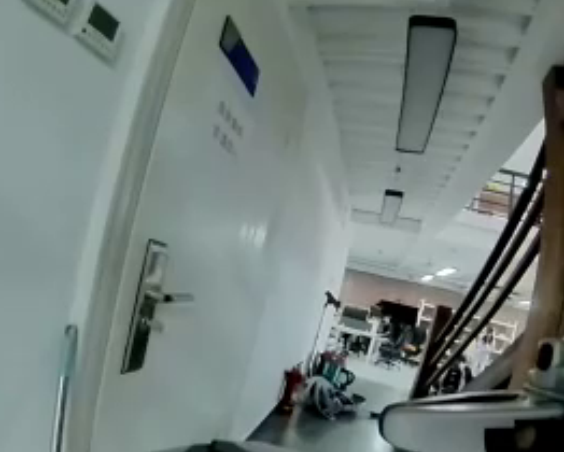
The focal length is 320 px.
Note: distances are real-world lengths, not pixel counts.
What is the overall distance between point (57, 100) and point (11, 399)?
0.607 ft

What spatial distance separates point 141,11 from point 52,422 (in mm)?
297

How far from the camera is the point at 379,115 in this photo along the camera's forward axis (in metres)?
0.840

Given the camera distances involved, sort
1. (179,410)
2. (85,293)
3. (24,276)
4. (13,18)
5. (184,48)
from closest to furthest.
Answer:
(13,18)
(24,276)
(85,293)
(184,48)
(179,410)

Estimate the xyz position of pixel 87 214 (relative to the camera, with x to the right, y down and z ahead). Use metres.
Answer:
(-0.121, -0.011, 0.181)

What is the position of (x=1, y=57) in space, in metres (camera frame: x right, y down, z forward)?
(-0.127, -0.088, 0.114)

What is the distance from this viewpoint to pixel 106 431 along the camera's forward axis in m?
0.221

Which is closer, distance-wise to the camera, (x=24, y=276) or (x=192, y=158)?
(x=24, y=276)

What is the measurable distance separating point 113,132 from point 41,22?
0.077 metres

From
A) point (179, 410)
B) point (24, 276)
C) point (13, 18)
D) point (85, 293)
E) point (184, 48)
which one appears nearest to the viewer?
point (13, 18)

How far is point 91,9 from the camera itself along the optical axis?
0.502ft

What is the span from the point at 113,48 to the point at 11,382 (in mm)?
218

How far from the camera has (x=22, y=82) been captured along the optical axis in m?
0.127

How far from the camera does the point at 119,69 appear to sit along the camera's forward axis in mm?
182

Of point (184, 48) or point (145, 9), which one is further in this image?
point (184, 48)

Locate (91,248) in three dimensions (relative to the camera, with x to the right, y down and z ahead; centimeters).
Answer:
(-12.4, 1.2, 18.9)

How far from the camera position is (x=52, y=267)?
0.163 m

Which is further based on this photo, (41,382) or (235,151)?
(235,151)

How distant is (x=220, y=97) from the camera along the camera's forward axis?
0.937 ft

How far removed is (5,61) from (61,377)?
201 mm

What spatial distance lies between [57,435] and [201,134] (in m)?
0.272

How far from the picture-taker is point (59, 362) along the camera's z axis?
173 millimetres

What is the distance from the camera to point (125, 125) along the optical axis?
19.7 cm
